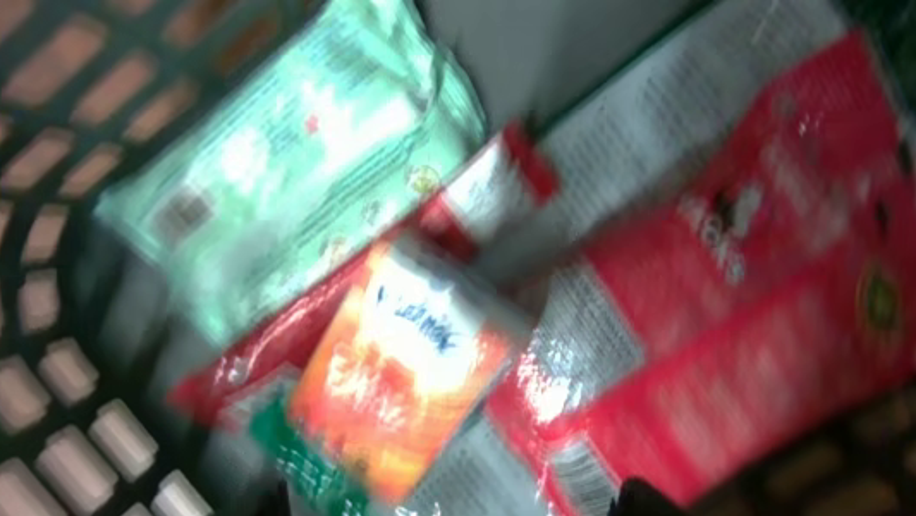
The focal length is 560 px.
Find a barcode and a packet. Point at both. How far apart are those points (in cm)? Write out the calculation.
Barcode: at (585, 480), depth ≈ 18.5 cm
Packet: at (341, 135), depth ≈ 18.5 cm
Difference across the image ≈ 14.0 cm
Depth difference = 18.5 − 18.5 = 0.0 cm
Distance = √(difference across the image² + depth difference²) = √(14.0² + 0.0²) = 14.0 cm
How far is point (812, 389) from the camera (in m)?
0.178
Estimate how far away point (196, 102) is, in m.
0.185
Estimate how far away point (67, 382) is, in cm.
19.6
